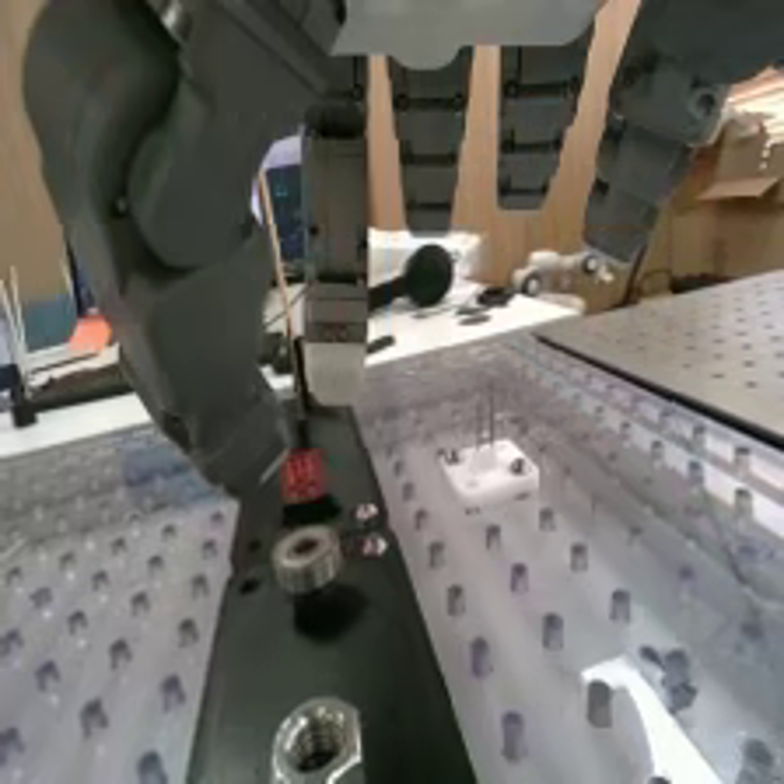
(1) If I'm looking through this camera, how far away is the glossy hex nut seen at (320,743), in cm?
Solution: 10.5 cm
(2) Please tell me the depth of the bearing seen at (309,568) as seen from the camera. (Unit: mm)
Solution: 157 mm
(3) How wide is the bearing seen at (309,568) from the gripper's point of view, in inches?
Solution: 0.9 in
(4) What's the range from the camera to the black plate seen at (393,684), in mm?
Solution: 134 mm
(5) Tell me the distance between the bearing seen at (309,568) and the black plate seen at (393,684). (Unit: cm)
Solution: 4.0 cm
